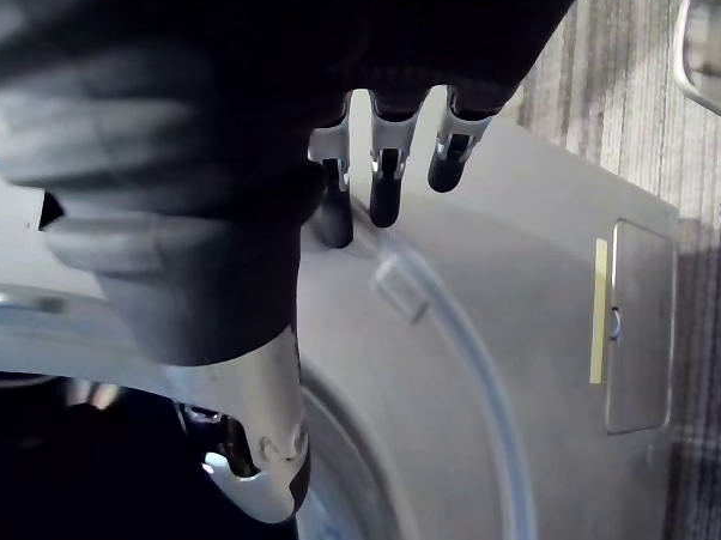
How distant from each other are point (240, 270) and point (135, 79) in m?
0.028

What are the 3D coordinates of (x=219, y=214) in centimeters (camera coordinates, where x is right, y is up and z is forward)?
(-2.0, 0.8, 5.1)

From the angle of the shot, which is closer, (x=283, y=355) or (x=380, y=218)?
(x=283, y=355)

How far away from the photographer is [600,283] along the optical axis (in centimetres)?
32.9

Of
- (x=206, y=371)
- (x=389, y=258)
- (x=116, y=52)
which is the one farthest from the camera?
(x=389, y=258)

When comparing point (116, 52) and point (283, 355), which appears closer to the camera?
point (116, 52)

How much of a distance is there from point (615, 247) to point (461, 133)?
31.0cm

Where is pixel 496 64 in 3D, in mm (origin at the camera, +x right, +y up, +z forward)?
(24, 37, 67)

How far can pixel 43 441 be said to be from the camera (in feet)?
0.377

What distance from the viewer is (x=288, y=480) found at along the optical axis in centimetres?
7.9

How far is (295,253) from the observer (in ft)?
0.217

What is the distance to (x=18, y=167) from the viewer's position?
47 millimetres

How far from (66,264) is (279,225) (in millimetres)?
33

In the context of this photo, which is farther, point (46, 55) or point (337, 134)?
point (337, 134)

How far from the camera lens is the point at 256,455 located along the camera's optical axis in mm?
72

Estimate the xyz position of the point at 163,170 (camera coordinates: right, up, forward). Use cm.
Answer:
(-2.5, 1.3, 4.6)

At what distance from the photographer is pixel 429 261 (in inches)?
8.48

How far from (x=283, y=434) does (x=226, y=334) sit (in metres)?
0.027

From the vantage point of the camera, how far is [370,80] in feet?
0.213

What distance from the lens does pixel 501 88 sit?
75mm

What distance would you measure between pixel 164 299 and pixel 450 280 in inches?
7.36

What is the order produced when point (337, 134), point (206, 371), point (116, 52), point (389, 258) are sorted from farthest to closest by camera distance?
point (389, 258)
point (337, 134)
point (206, 371)
point (116, 52)
